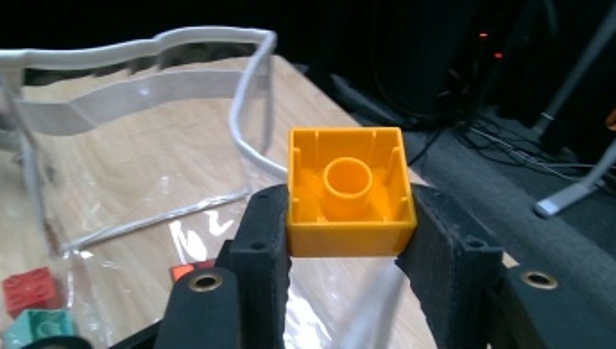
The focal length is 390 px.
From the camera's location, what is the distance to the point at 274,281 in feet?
0.23

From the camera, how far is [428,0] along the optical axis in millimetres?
1486

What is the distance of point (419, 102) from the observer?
1.72m

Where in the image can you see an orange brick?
(348, 188)

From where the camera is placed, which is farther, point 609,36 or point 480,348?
point 609,36

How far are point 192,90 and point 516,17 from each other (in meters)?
1.88

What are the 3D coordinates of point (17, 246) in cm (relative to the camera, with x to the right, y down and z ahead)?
(-26.3, 6.5, 35.3)

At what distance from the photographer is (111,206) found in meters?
0.41

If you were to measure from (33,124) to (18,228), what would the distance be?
18.3 cm

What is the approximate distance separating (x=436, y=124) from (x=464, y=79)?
0.26m

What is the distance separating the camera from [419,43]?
5.197 feet

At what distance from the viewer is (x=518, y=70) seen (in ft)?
6.46

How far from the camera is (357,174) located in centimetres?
10.0

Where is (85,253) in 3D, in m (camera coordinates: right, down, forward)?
(-0.205, 0.073, 0.358)

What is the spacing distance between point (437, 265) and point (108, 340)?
31.4 cm

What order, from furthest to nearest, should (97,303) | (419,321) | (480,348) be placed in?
(419,321), (97,303), (480,348)

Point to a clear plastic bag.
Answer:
[133,144]

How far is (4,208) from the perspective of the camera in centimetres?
38.0

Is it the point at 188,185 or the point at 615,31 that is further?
the point at 615,31
